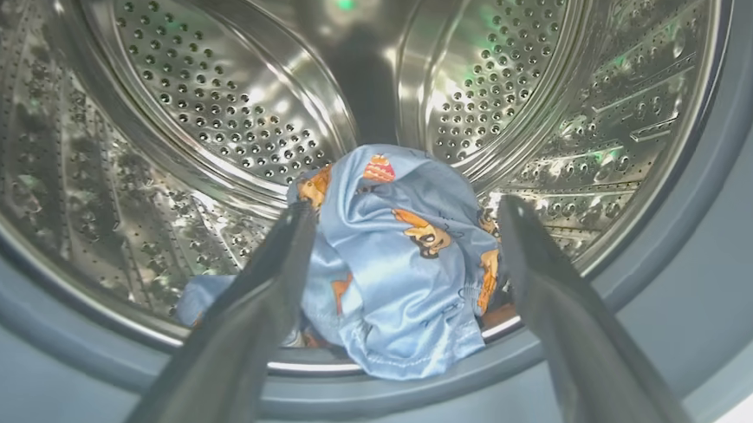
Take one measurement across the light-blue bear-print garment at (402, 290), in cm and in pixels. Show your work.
Physical size ≈ 12.8 cm
Opposite edges: (384, 145), (413, 378)
Size in pixels = √((413 − 384)² + (378 − 145)²) = 235 px
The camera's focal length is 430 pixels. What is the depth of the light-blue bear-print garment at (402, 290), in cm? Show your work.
Depth = focal length × physical size ÷ size in pixels = 430 × 12.8 ÷ 235 = 23.4 cm
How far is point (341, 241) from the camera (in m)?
0.238
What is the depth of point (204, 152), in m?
0.463
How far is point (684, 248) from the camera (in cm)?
17.9
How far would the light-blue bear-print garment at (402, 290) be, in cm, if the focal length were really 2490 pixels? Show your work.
Depth = focal length × physical size ÷ size in pixels = 2490 × 12.8 ÷ 235 = 135.6 cm
